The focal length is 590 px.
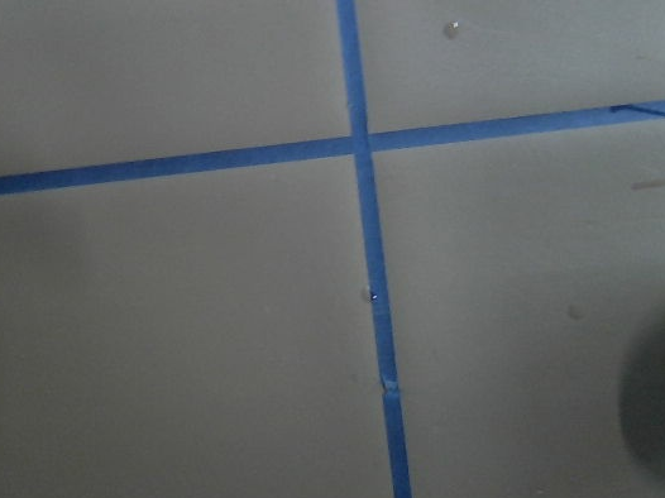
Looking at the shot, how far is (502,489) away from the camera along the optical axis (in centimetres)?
33.4

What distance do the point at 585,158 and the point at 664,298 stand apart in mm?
90

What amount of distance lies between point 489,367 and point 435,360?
0.100 ft

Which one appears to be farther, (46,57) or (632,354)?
(632,354)

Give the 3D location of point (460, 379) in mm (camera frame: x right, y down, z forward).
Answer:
(71, 72, 329)

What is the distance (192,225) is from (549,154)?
19.8cm

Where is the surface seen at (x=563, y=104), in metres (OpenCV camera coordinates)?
(0.125, -0.079, 0.325)

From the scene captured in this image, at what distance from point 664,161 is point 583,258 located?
0.227 feet

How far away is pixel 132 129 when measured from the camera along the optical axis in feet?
1.019

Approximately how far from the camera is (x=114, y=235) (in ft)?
1.026

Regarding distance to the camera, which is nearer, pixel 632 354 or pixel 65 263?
pixel 65 263

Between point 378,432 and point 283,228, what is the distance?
125 millimetres

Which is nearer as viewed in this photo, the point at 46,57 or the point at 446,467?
the point at 46,57

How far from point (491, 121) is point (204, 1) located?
16.7cm

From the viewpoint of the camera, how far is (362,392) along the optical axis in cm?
32.6

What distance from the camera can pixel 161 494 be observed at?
32.2cm

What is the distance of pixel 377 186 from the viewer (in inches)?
12.61

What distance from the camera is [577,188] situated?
1.075 feet

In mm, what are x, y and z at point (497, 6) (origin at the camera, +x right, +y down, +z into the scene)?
(89, -130, 319)

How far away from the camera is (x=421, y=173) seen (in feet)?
1.055

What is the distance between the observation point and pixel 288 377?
0.323 m
